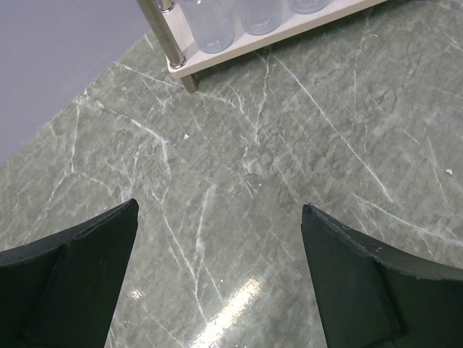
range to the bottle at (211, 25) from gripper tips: 14.4 inches
